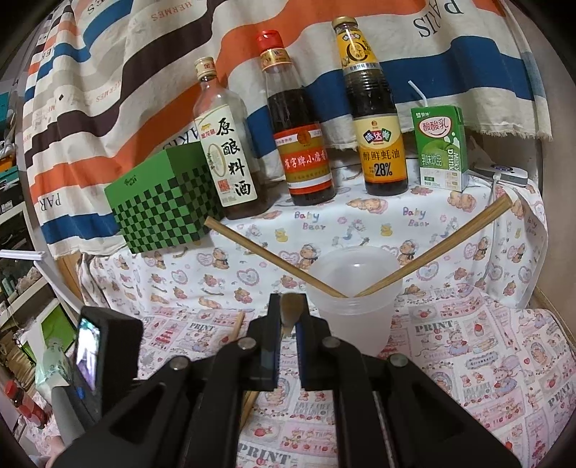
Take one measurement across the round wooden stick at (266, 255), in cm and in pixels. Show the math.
True span ≈ 12.8 cm
Edges: (205, 219), (340, 298)
Span in the image = √((340 − 205)² + (298 − 219)²) = 156 px
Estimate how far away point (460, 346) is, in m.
0.17
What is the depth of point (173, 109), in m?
0.30
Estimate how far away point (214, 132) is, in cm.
25.8
